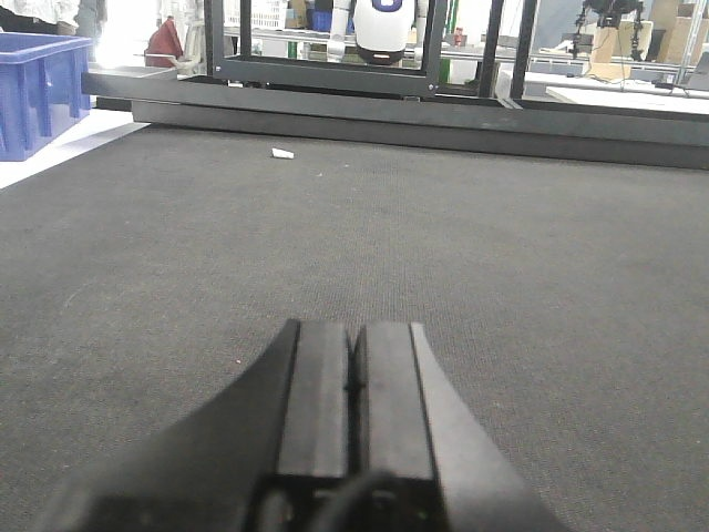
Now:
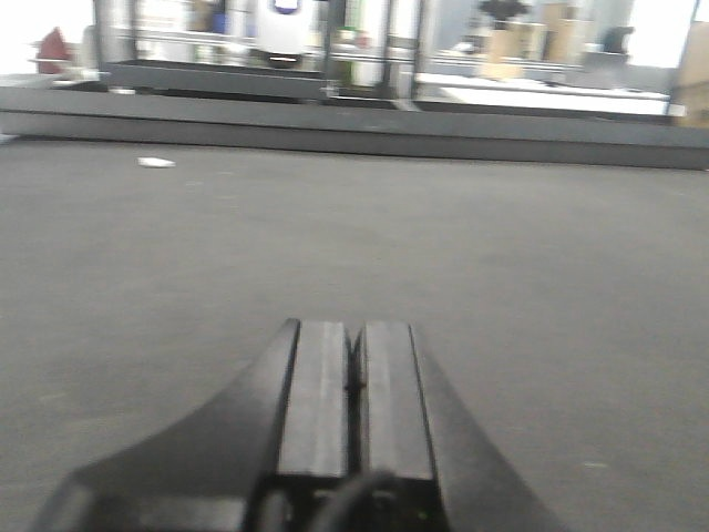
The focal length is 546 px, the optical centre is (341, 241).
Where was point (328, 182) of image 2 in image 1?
[447, 178]
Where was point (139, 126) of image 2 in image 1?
[262, 119]
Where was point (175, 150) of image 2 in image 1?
[296, 142]
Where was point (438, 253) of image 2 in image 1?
[573, 254]
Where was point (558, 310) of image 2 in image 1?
out of view
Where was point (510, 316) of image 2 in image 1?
[663, 323]
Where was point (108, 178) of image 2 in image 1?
[240, 167]
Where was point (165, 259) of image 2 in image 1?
[307, 245]
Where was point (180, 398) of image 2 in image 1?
hidden
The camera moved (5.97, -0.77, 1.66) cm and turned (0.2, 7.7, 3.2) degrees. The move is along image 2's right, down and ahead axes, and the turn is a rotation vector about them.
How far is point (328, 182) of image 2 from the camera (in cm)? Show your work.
Same point in image 1: (447, 178)
Lens distortion: small
Corrected for the turn = (447, 178) rotated by (-0.2, -7.7, -3.2) degrees = (369, 177)
Shift in x = 369 - 328 = 41 px
Pixels from centre = 369 - 341 = 28 px
Depth = (focal length · move right - pixels from centre · move ahead) / shift = (546 · 5.97 - 28 · 1.66) / 41 = (3259.62 - 46.48) / 41 = 3213.14 / 41 = 78.4 cm
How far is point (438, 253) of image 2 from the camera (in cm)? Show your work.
Same point in image 1: (573, 254)
Lens distortion: small
Corrected for the turn = (573, 254) rotated by (-0.2, -7.7, -3.2) degrees = (491, 245)
Shift in x = 491 - 438 = 53 px
Pixels from centre = 491 - 341 = 150 px
Depth = (focal length · move right - pixels from centre · move ahead) / shift = (546 · 5.97 - 150 · 1.66) / 53 = (3259.62 - 249) / 53 = 3010.62 / 53 = 56.8 cm
